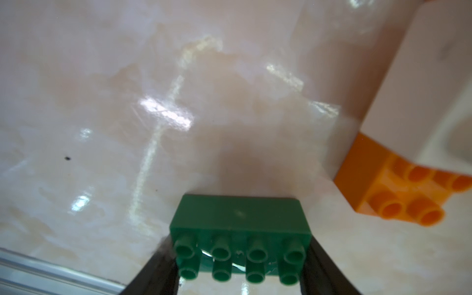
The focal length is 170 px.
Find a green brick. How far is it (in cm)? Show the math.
Pixel: (225, 228)
Edge pixels: (171, 235), (309, 242)
Apparent size = √((309 − 171)² + (242 − 235)²) = 138 px
True size ≈ 6.0 cm
Depth = focal length × true size / apparent size = 170 × 6.0 / 138 = 7.4 cm
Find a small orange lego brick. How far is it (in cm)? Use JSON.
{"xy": [390, 188], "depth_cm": 6.0}
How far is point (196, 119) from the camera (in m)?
0.07
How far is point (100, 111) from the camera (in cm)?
7.3
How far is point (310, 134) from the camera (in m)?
0.08
